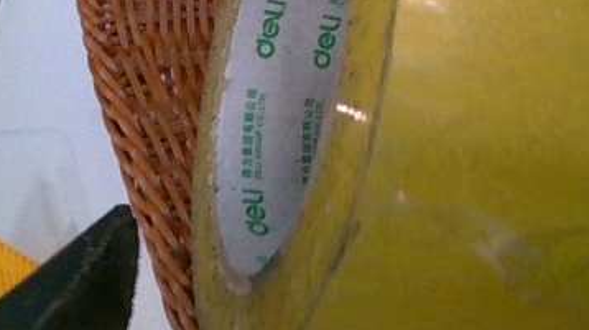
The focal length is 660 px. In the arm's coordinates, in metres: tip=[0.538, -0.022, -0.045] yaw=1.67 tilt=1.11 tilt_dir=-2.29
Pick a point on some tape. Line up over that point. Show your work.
Tape: at (496, 89)
Where the gripper would land: (382, 226)
Gap right in the image ≈ 0.034 m
Gap up in the image ≈ 0.015 m
Image right, in the arm's axes = (cos(yaw), sin(yaw)) = (cos(1.67), sin(1.67)) = (-0.099, 0.995)
Image up, in the arm's axes = (-sin(yaw), cos(yaw)) = (-0.995, -0.099)
Move = gap right · image right + gap up · image up = 0.034 · (-0.099, 0.995) + 0.015 · (-0.995, -0.099) = (-0.018, 0.032) m
New position = tip + move = (0.538, -0.022) + (-0.018, 0.032) = (0.520, 0.010) m
Length of the move = √((-0.018)² + 0.032²) = 0.037 m
Lined up already (within 0.02 m)? 0.037 ≥ 0.02, so no
